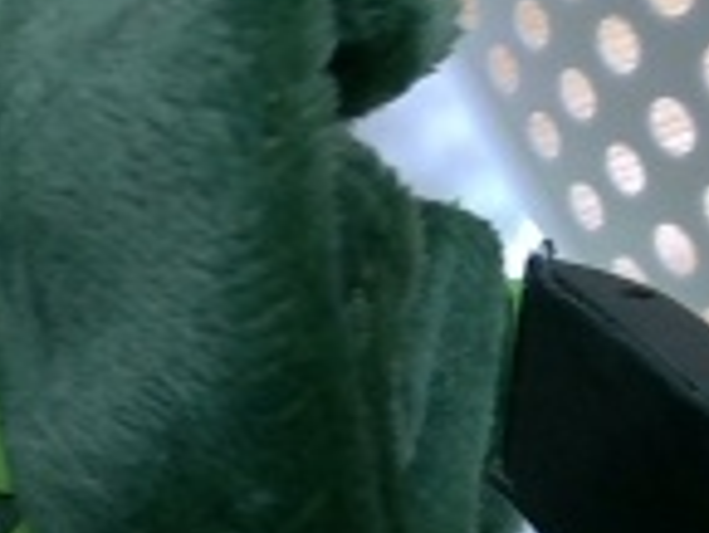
Prompt: What margin of depth does the spot at <652, 85> have over the plush toy seen at <207, 325> in centimetres? No need to be exact.
Response: 9

Prompt: What margin of depth does the spot at <422, 525> have over the spot at <61, 198> in centimetres? No need to be exact.
Response: 5

Prompt: What margin of depth does the spot at <628, 246> have over the spot at <12, 202> in centimetres? No need to be exact.
Response: 9

